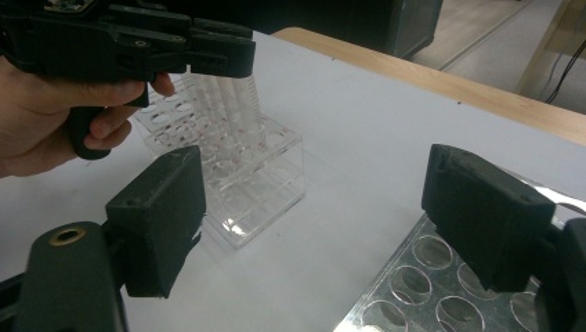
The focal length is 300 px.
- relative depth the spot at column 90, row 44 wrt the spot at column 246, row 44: -40 millimetres.
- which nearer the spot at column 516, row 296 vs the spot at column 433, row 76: The spot at column 516, row 296.
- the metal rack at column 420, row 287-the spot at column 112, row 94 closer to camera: The metal rack at column 420, row 287.
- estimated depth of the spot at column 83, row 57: 153 millimetres.
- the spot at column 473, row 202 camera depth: 80 millimetres.
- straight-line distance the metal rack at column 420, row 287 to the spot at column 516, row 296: 42 millimetres.
